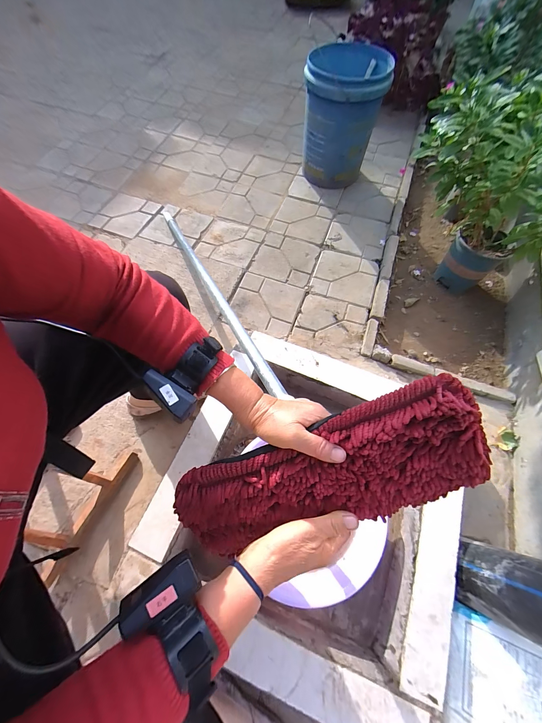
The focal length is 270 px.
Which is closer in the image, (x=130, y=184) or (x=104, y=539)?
(x=104, y=539)

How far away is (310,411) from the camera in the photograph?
322mm

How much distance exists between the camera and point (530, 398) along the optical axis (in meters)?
0.738

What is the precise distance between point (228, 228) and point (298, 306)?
49.6 cm

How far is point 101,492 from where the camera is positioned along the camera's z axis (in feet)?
2.167

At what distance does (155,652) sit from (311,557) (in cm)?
15.9

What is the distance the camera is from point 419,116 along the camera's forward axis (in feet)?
4.202

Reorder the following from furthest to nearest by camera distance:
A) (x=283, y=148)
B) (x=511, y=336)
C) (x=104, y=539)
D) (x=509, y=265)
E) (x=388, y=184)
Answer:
(x=283, y=148) → (x=388, y=184) → (x=509, y=265) → (x=511, y=336) → (x=104, y=539)

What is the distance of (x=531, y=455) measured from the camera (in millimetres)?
680

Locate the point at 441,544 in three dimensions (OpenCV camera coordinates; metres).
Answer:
(0.351, 0.376, 0.557)

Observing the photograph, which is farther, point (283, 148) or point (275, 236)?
point (283, 148)

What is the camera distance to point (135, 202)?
1194 mm

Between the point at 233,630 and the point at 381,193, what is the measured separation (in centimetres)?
141.0

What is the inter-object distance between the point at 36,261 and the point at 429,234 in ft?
4.317

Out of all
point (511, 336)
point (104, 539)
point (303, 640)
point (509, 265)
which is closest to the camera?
point (303, 640)

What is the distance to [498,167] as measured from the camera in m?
0.612

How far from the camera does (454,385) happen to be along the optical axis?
28.8 centimetres

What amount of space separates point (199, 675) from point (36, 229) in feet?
1.275

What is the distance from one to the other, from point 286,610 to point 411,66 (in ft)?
6.831

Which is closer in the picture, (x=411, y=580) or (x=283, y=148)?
(x=411, y=580)

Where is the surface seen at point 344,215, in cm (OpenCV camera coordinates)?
(30.3, -60.2, 111.8)

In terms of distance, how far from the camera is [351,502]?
1.068 feet

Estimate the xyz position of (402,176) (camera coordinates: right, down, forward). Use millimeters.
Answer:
(571, -804, 1177)
